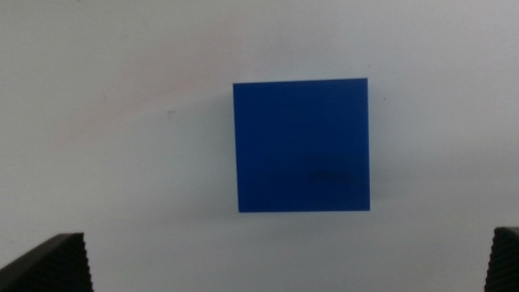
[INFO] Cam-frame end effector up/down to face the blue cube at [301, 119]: up
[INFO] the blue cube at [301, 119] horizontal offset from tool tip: right 0.4cm
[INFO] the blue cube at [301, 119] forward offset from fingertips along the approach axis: 6.0cm
